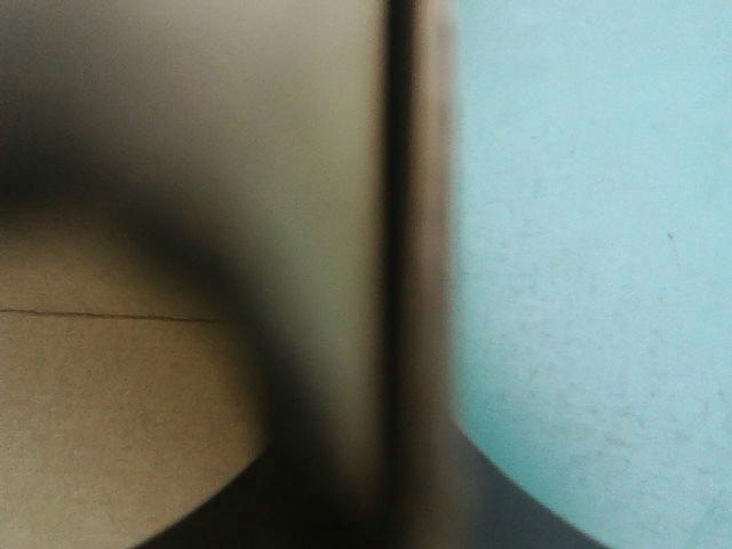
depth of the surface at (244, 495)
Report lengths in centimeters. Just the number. 7.0
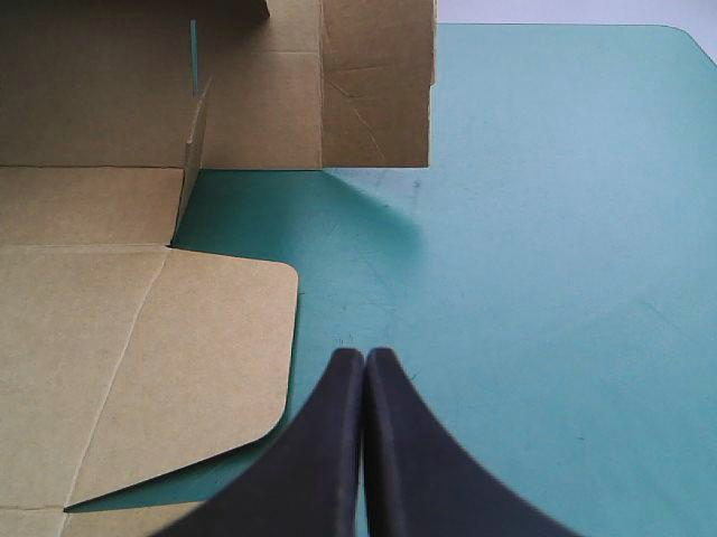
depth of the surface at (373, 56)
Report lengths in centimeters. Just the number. 40.7
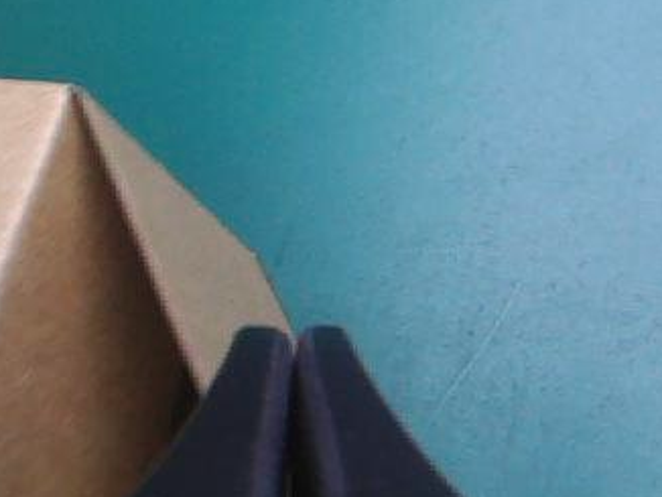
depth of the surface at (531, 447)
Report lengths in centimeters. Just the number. 36.1
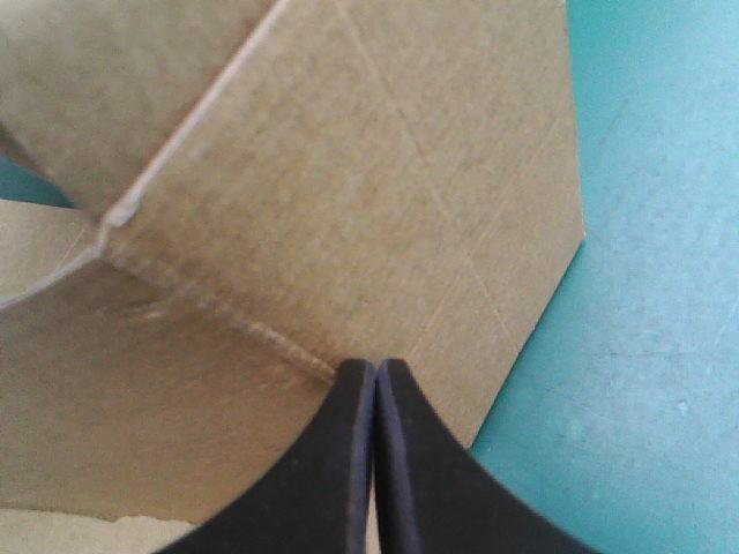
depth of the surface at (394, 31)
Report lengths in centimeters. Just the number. 9.4
